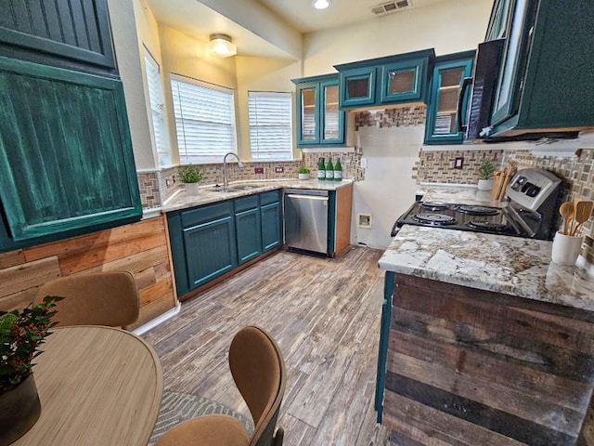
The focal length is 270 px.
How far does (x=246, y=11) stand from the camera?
2.73 m

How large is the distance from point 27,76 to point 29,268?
98 centimetres

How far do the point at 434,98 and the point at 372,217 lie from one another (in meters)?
1.56

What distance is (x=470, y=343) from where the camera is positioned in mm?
1023

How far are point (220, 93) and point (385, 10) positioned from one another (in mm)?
2150

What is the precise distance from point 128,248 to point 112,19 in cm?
146

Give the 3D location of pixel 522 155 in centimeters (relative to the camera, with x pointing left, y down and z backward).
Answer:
(-185, -55, -225)

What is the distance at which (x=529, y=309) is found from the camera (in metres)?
0.91

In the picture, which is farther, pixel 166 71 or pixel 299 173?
pixel 299 173

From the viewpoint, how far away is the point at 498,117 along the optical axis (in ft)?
3.56

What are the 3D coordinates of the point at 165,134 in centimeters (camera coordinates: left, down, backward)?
(136, -92, -283)

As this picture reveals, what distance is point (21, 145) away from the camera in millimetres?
1222

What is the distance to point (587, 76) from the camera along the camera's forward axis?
2.39ft

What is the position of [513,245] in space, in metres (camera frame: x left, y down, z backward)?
(-1.01, 0.11, -1.27)

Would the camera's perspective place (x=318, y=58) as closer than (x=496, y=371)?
No

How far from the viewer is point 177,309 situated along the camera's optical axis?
2.38 metres

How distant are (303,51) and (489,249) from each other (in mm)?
3555

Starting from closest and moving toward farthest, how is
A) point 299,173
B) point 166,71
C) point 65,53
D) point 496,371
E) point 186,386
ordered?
point 496,371 < point 65,53 < point 186,386 < point 166,71 < point 299,173

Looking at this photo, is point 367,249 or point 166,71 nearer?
point 166,71

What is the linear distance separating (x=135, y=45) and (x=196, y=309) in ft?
6.71

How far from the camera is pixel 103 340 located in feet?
3.11

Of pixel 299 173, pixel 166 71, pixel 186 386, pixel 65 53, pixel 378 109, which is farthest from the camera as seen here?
pixel 299 173

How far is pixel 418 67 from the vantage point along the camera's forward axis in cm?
282
